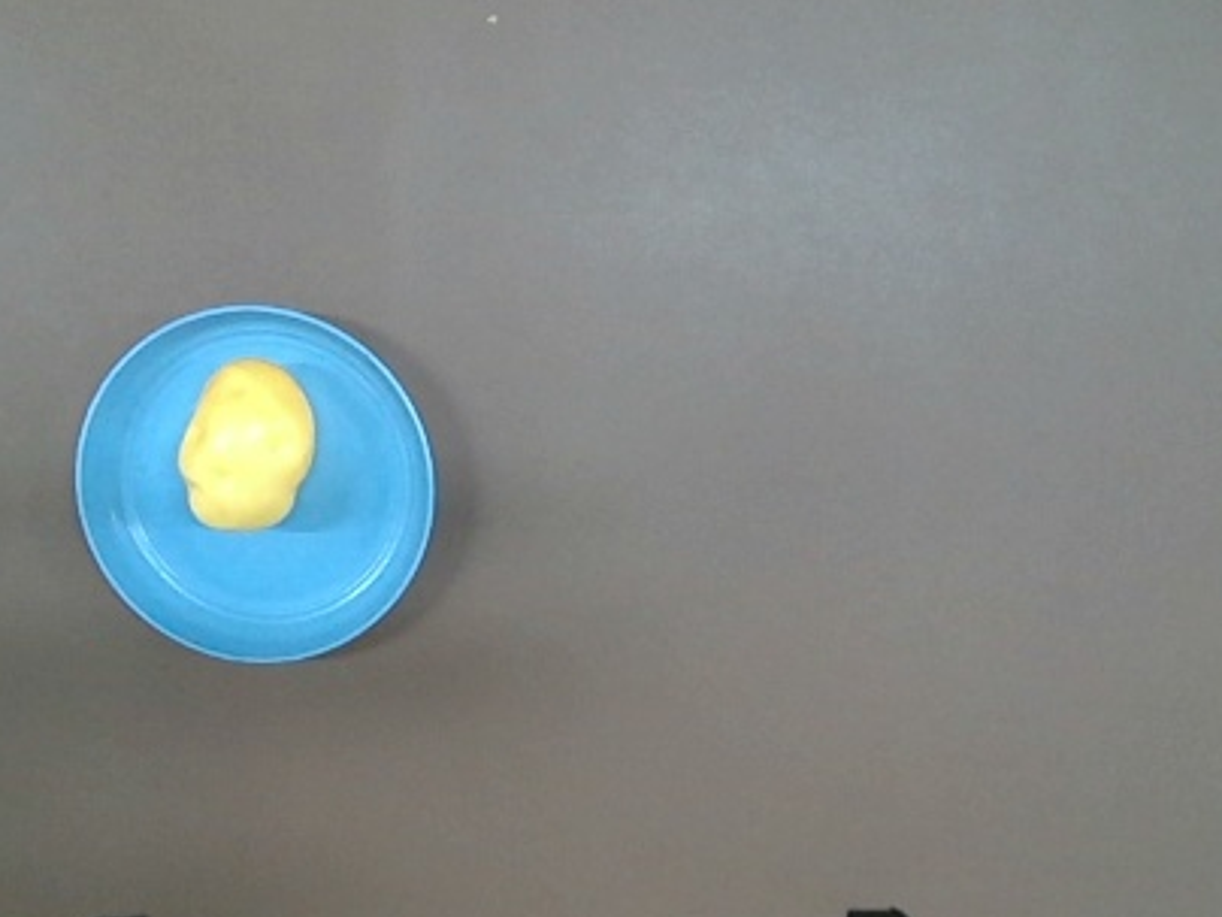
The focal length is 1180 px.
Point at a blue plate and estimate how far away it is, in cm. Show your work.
Location: (291, 591)
Opposite edges: (77, 484), (434, 484)
Apparent size = 434 - 77 = 357 px
Physical size ≈ 19.8 cm
Depth = focal length · physical size / apparent size = 1180 · 19.8 / 357 = 65.4 cm
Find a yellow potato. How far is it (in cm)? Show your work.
Location: (246, 458)
Opposite edges: (246, 361), (246, 528)
Apparent size = 528 - 361 = 167 px
Physical size ≈ 8.9 cm
Depth = focal length · physical size / apparent size = 1180 · 8.9 / 167 = 62.9 cm
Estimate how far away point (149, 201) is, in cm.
63.8
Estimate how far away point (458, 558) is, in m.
0.667
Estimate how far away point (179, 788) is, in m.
0.691
